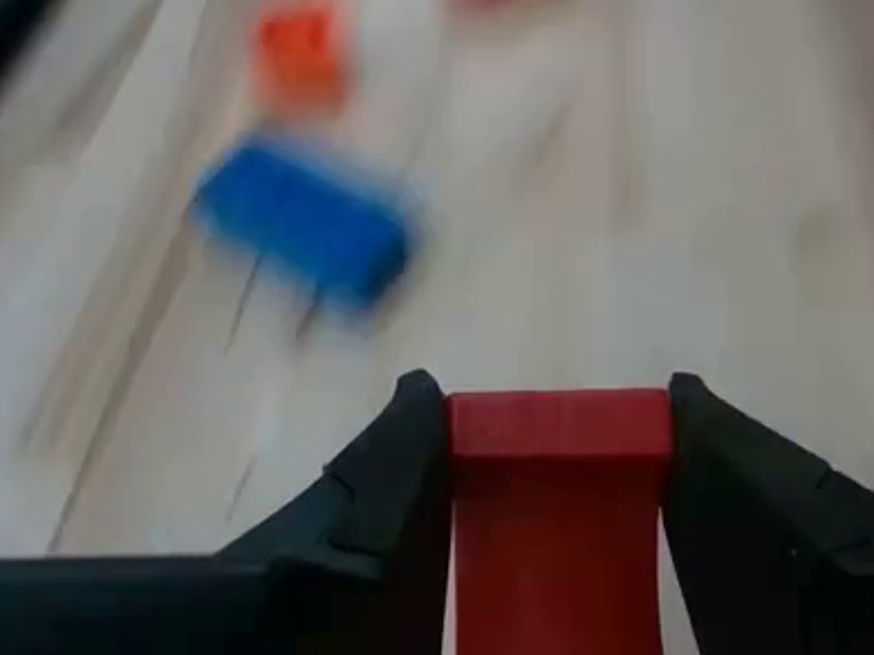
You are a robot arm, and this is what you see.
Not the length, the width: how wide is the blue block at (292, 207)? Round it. Roughly 3cm
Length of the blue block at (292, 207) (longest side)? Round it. Roughly 6cm
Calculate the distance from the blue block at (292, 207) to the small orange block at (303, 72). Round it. Roughly 8cm
